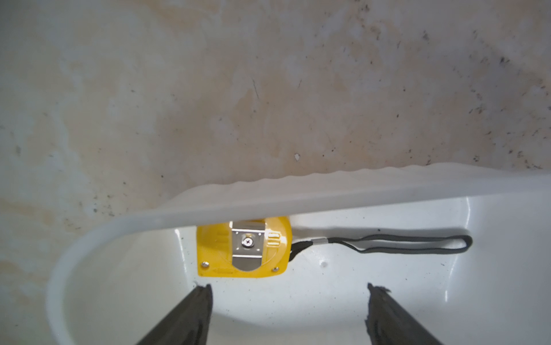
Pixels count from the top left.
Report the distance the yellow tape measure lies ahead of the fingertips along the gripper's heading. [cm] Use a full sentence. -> Along where the gripper points, the separation between its tips and the yellow tape measure is 2.0 cm.
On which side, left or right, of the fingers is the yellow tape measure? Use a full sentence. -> The yellow tape measure is positioned to the gripper's left.
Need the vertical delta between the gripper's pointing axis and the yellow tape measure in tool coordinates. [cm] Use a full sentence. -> In end-effector coordinates, the vertical delta from the gripper's pointing axis to the yellow tape measure is 0.7 cm up.
